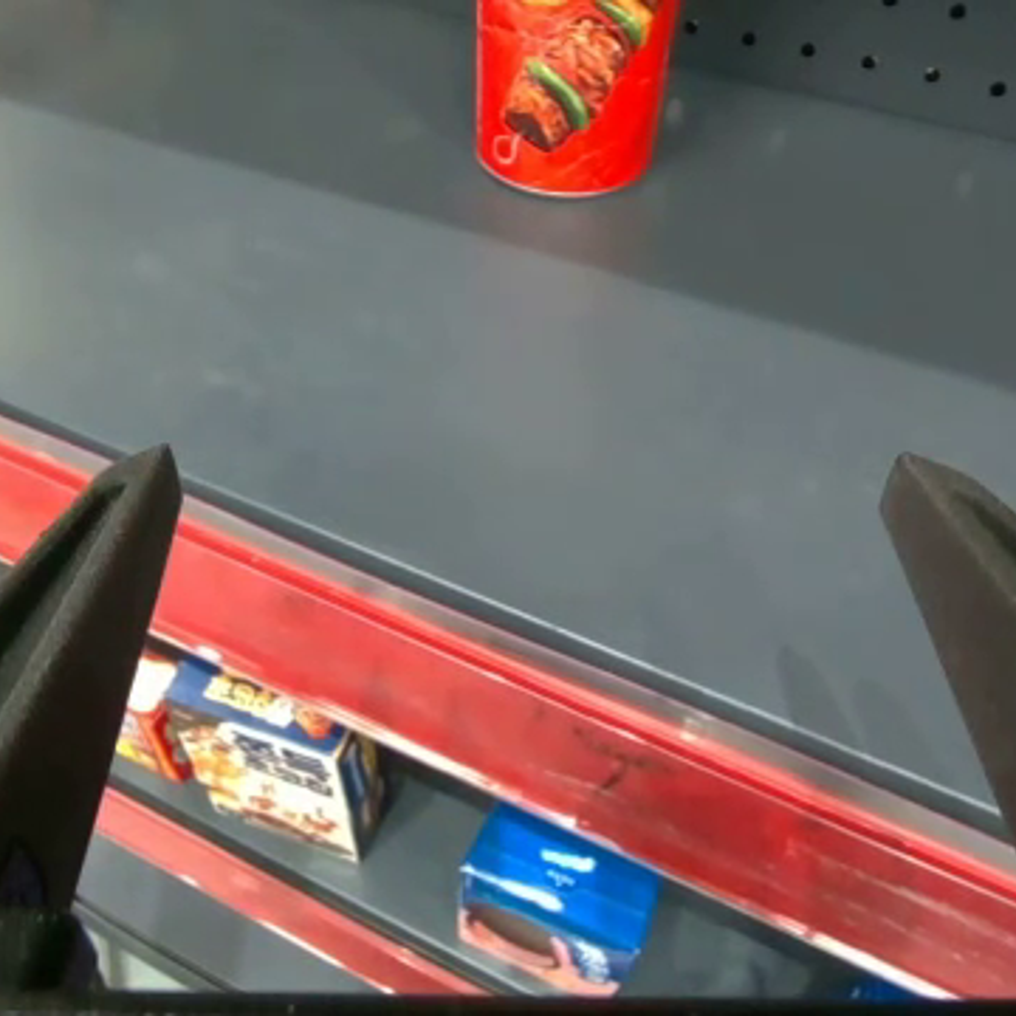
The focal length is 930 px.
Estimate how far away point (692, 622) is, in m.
0.22
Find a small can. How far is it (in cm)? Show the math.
Position in the image: (574, 55)
Opposite edges: (478, 98), (661, 98)
Size in pixels = 661 - 478 = 183 px
True size ≈ 6.1 cm
Distance = focal length * true size / size in pixels = 930 * 6.1 / 183 = 31.0 cm
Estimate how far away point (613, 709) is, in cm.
20.3
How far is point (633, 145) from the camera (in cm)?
31.2
